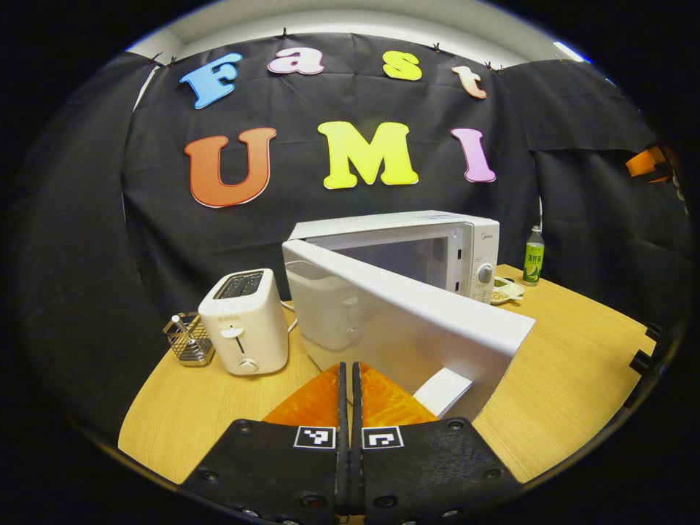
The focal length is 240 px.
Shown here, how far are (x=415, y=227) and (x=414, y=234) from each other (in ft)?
0.05

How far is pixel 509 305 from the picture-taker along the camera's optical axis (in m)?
0.48

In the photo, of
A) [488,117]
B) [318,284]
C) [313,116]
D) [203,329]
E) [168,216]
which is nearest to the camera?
[318,284]

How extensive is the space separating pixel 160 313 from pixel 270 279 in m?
0.54

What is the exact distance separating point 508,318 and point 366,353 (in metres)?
0.12

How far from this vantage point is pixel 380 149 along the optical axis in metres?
0.70

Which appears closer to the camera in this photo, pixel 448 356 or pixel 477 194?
pixel 448 356

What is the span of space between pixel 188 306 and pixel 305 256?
636mm

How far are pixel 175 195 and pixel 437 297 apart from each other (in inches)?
30.42

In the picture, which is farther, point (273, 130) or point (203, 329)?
point (273, 130)

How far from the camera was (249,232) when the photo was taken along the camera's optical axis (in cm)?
64.2

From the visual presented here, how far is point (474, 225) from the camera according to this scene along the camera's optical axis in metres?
0.37

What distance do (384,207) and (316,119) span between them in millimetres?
419

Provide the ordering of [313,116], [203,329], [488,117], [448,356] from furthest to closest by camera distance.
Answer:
[488,117] > [313,116] > [203,329] > [448,356]

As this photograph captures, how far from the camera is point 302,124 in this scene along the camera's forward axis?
0.62 meters

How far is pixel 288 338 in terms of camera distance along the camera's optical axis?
1.489 feet

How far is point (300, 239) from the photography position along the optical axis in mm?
339

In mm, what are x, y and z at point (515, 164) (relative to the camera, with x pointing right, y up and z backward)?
(744, 511, -770)

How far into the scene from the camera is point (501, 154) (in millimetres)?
763

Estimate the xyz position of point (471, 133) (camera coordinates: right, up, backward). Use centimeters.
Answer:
(49.8, 61.1, -73.0)

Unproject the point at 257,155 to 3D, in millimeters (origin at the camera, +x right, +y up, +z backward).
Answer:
(-284, 372, -606)

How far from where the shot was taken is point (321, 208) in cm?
69.6
